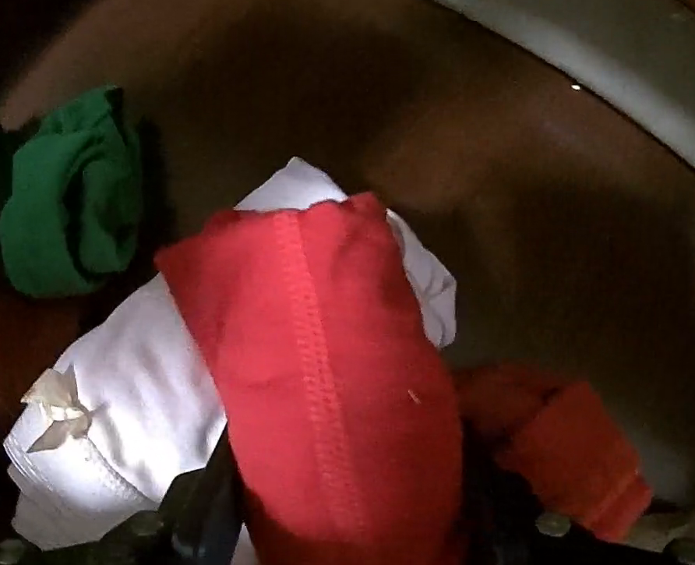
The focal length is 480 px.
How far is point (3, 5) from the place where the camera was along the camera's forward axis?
0.148 meters

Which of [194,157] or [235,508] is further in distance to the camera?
[194,157]

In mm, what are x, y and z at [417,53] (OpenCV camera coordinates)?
(25, -83, 160)

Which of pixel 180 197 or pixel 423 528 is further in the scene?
pixel 180 197

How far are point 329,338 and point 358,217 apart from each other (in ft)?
0.084

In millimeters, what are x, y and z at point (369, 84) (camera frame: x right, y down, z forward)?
(8, -69, 158)

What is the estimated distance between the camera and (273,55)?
0.535ft

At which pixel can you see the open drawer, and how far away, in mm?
(496, 123), 152 mm

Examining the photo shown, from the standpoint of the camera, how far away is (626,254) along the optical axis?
0.140 metres

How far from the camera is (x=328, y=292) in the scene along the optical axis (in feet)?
0.300

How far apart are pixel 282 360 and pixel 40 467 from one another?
0.273ft

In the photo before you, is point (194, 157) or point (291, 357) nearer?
point (291, 357)

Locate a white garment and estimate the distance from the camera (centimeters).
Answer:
[122, 396], 11.5 centimeters

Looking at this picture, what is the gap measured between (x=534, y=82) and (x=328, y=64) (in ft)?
0.245

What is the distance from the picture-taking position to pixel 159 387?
0.117 meters

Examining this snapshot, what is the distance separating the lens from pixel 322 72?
16.0 centimetres

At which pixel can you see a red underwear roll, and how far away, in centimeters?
(325, 333), 8.9 centimeters

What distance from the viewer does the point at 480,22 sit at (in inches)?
6.37

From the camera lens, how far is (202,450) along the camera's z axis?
0.114m

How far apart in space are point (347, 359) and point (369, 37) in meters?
0.129
